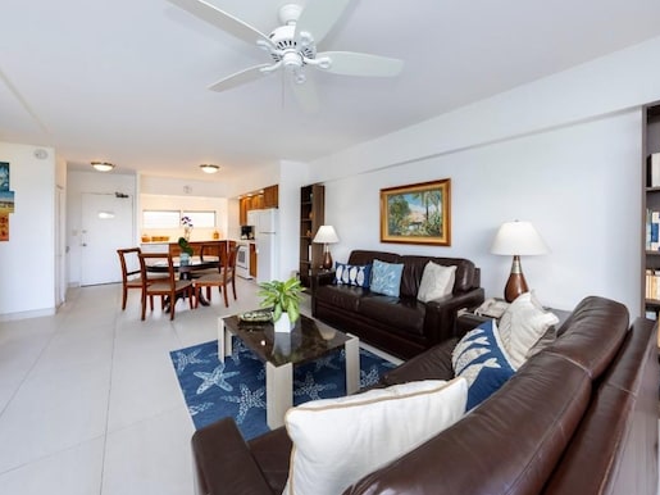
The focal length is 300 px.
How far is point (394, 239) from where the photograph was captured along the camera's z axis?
403cm

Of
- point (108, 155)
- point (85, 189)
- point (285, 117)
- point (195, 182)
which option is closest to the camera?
point (285, 117)

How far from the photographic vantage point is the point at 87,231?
5673mm

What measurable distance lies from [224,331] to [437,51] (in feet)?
9.17

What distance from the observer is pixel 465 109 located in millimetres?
3079

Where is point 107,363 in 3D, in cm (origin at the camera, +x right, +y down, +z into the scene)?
(-203, 105, 256)

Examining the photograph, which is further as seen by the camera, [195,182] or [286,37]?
[195,182]

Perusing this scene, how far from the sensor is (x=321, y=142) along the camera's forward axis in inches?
165

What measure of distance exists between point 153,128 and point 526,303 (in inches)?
154

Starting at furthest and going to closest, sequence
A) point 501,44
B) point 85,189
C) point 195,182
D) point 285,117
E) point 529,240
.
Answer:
1. point 195,182
2. point 85,189
3. point 285,117
4. point 529,240
5. point 501,44

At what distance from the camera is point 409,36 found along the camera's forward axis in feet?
6.25

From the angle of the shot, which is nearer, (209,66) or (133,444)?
(133,444)

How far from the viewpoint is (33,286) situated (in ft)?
12.1

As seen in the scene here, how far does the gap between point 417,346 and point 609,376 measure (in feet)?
5.87

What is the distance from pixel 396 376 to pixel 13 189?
16.7 feet

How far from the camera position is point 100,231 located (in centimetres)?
581

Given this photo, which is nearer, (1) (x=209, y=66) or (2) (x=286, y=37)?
(2) (x=286, y=37)

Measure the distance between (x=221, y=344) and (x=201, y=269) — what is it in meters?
2.59

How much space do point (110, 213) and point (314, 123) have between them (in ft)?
16.9

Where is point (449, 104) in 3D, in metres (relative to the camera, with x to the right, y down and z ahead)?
(1.14, -1.40, 3.02)

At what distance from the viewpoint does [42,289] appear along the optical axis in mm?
3750

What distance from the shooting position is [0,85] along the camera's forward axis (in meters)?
2.18

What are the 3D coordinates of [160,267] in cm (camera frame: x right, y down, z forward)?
(-245, 28, 410)
